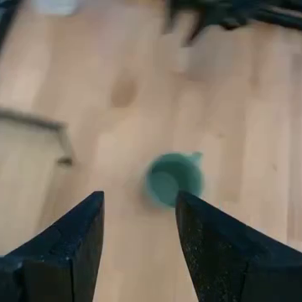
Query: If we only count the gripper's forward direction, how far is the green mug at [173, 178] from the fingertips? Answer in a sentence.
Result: Counting only the direction the gripper points, the green mug at [173, 178] is ahead of the jaw tips by 0.367 m.
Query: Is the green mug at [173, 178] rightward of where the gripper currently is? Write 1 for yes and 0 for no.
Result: 1
